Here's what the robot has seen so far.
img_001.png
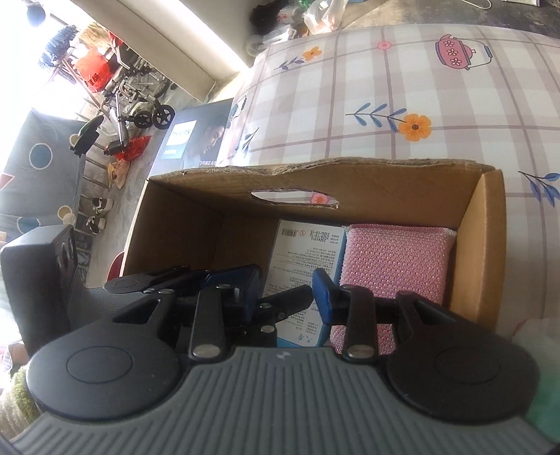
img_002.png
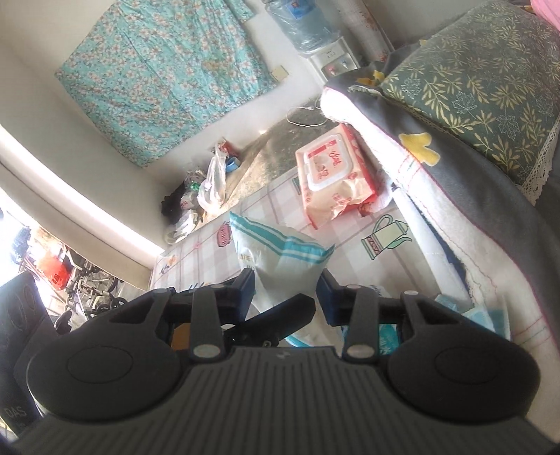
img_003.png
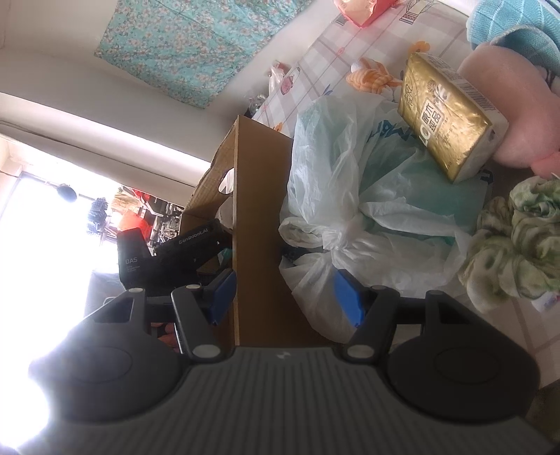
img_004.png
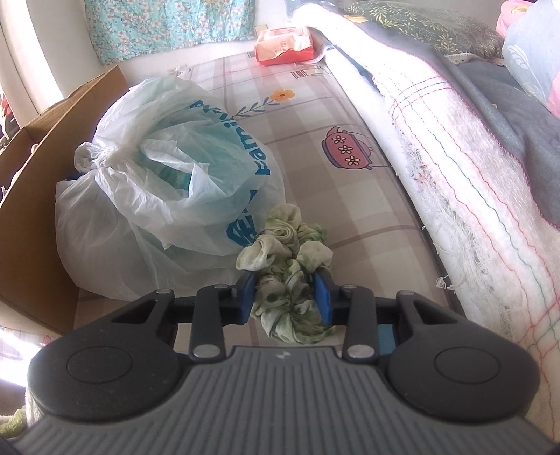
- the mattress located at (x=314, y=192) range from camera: 9 inches
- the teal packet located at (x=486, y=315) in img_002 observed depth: 7 inches
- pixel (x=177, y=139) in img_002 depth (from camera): 68 inches
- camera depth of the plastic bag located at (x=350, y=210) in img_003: 7 inches
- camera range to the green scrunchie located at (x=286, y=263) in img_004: 5 inches
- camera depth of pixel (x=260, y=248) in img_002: 5 inches
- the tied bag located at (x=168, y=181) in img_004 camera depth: 7 inches
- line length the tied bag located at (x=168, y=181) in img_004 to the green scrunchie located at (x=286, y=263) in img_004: 4 inches
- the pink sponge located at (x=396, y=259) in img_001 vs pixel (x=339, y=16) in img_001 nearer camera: the pink sponge located at (x=396, y=259) in img_001
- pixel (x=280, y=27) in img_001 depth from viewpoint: 49 inches
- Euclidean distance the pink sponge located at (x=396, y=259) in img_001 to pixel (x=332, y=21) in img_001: 55 inches
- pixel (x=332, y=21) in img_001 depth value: 43 inches
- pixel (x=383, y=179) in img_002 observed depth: 15 inches
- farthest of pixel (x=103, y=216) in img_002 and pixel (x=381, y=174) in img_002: pixel (x=103, y=216) in img_002
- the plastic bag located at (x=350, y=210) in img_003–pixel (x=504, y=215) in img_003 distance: 4 inches
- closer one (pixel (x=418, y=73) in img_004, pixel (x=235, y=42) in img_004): pixel (x=418, y=73) in img_004
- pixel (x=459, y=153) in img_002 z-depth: 10 inches
